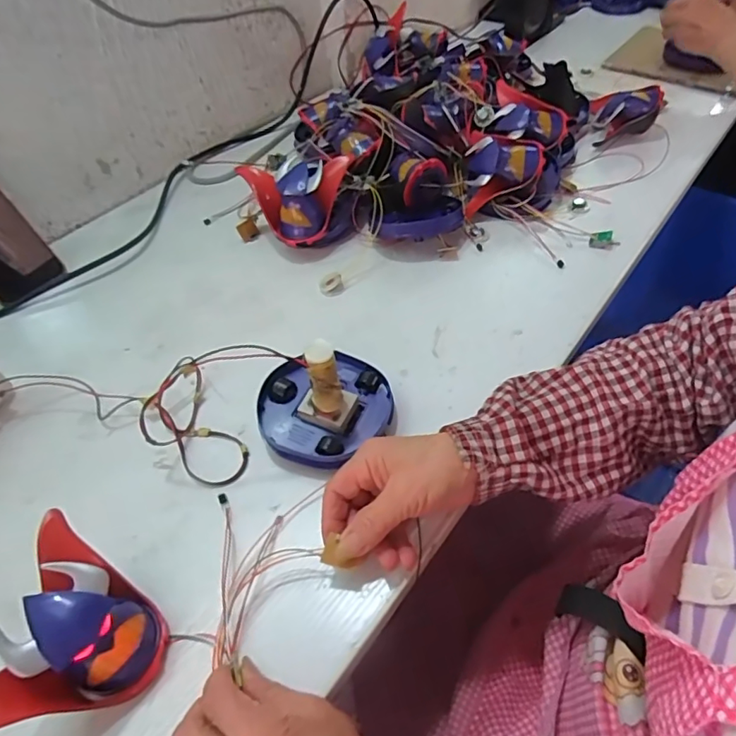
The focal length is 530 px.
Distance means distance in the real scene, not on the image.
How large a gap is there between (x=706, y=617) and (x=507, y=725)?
0.875 ft

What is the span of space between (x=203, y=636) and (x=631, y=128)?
2.568 feet

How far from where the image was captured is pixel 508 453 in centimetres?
35.4

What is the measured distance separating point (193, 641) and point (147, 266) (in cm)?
41.8

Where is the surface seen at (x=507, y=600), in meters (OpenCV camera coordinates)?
(0.147, 0.241, 0.527)

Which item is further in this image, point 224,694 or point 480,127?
point 480,127

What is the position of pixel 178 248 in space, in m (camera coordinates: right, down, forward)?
(-0.220, -0.140, 0.647)

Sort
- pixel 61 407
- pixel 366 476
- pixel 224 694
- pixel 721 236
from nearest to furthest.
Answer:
pixel 224 694, pixel 366 476, pixel 61 407, pixel 721 236

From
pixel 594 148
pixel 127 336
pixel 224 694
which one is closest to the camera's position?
pixel 224 694

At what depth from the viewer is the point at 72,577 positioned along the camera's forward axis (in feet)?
1.084

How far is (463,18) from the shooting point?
108.3 cm

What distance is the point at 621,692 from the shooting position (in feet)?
1.070

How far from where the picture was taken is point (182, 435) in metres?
0.468

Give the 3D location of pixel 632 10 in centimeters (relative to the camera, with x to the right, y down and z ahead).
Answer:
(53.7, -72.0, 103.5)

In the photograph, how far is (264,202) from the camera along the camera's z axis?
2.065 feet

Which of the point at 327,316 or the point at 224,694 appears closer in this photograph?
the point at 224,694

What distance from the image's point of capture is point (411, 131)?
2.102 feet

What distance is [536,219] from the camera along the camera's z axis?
61.6 centimetres

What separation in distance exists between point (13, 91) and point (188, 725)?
2.038 ft

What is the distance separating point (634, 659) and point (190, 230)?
631 mm

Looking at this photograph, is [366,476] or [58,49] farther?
[58,49]

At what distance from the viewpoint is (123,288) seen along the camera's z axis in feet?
1.985
